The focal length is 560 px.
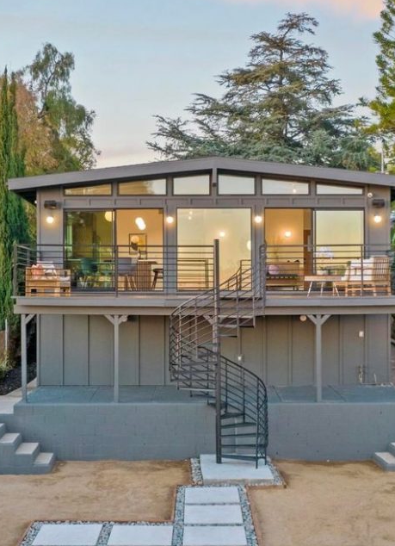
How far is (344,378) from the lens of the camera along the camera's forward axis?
12268 mm

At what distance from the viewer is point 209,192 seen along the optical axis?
12648 millimetres

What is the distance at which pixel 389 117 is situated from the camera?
690 inches

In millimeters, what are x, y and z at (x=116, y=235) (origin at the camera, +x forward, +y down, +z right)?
(12670, -836, -1827)

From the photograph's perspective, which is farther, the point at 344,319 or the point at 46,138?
the point at 46,138

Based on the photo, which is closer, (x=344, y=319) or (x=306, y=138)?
(x=344, y=319)

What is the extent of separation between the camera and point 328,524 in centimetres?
719

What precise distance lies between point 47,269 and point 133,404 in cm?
334

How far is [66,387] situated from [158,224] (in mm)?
4165

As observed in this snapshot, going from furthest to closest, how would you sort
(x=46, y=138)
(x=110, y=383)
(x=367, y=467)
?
(x=46, y=138), (x=110, y=383), (x=367, y=467)

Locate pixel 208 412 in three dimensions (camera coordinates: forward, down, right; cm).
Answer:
(1032, 263, 21)

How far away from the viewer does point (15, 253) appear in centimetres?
1187

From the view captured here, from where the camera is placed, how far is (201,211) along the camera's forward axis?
499 inches

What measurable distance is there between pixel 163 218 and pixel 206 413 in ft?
15.2

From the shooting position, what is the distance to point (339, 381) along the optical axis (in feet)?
40.1

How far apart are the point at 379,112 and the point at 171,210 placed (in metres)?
9.03

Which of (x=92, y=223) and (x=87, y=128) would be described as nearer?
(x=92, y=223)

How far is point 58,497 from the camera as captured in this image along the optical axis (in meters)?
8.34

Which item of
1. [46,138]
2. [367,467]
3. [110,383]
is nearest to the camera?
[367,467]

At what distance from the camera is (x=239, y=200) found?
1260 cm

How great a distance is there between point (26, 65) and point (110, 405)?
70.2 ft

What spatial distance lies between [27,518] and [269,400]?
16.4 feet

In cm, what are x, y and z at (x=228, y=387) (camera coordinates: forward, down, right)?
(1103, 231, 62)
